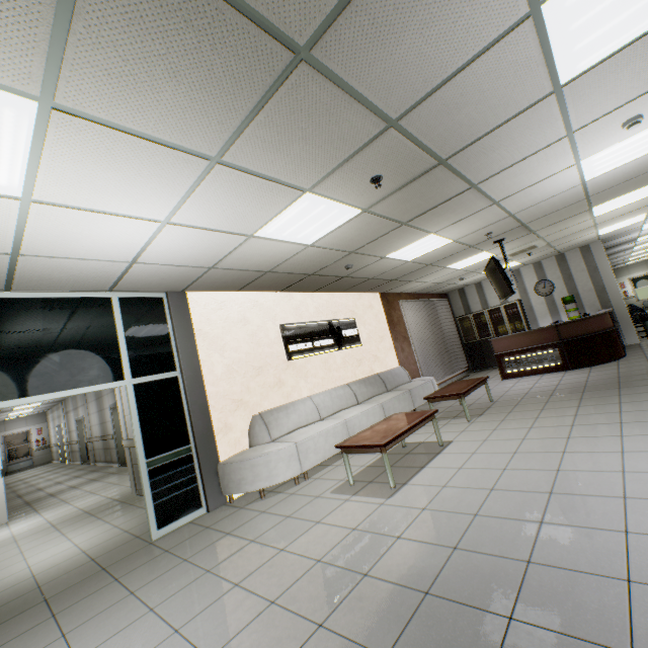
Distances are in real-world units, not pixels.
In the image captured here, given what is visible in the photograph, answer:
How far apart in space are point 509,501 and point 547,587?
3.51ft

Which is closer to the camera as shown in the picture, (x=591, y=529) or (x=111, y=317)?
(x=591, y=529)

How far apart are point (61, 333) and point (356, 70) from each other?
14.2 ft

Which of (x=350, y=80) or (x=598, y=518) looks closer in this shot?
(x=350, y=80)

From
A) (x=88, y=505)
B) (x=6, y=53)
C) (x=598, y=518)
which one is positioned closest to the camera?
(x=6, y=53)

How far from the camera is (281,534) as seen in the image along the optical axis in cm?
339

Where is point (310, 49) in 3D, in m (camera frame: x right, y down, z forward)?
(-0.08, -1.55, 1.83)

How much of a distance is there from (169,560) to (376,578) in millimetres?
2385

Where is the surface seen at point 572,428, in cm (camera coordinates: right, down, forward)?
(326, 137, 425)

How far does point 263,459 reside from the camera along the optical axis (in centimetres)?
459

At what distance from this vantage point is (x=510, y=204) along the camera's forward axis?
5004 millimetres

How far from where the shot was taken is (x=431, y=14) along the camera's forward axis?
1793mm

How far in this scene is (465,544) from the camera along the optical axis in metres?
2.48

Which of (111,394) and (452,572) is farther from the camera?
(111,394)

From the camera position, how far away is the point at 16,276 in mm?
3447

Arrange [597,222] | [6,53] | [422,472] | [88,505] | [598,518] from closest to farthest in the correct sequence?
[6,53]
[598,518]
[422,472]
[88,505]
[597,222]

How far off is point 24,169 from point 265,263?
2974mm

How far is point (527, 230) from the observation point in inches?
266

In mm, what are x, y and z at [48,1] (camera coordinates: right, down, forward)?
(-1139, -1332, 1338)

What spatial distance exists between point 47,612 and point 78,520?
11.3 ft

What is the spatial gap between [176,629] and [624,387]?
703 cm

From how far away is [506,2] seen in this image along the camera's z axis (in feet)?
6.01

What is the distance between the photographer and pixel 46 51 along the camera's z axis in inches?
59.4
